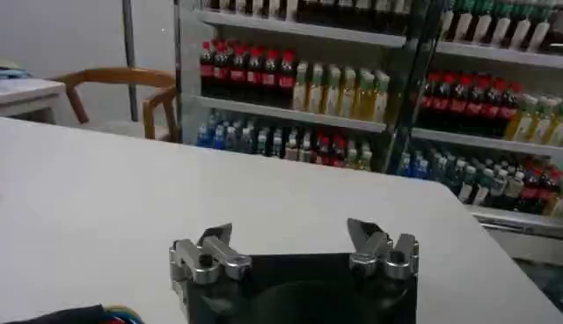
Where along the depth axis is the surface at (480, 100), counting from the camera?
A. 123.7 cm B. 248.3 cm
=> A
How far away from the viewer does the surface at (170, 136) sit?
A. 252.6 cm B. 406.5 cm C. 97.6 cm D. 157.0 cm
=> D
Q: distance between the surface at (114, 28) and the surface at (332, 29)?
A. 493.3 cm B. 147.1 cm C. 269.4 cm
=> B
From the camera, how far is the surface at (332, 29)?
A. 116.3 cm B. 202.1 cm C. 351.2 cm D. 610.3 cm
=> A
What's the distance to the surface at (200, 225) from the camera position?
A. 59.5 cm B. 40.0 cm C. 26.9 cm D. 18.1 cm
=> B
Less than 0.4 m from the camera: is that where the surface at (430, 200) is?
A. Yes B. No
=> B
